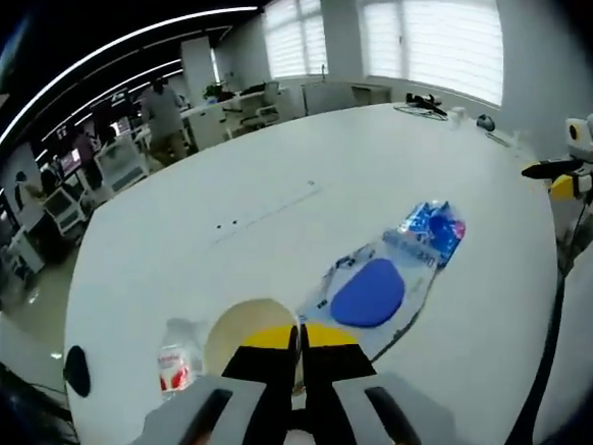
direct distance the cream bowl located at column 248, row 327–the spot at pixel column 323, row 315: 14 centimeters
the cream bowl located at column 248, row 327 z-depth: 12 centimeters
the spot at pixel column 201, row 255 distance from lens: 36 centimeters
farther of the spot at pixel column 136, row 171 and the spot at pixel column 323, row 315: The spot at pixel column 136, row 171
